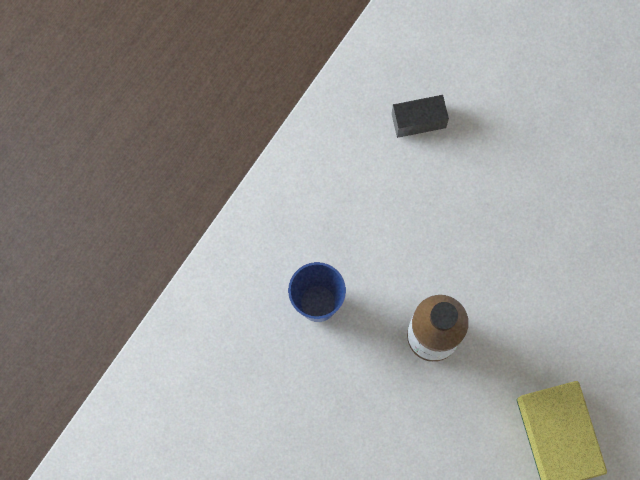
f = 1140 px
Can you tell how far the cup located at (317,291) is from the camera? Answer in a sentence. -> Looking through the camera, the cup located at (317,291) is about 140cm away.
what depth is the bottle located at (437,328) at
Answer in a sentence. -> The estimated depth of the bottle located at (437,328) from the camera is 125cm.
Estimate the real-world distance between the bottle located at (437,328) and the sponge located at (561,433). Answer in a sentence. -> The bottle located at (437,328) and the sponge located at (561,433) sit about 21cm from each other.
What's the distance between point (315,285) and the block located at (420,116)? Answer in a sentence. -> A string stretched from point (315,285) to the block located at (420,116) would measure 25cm.
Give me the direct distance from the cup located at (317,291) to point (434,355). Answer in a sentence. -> The cup located at (317,291) and point (434,355) are 17cm apart.
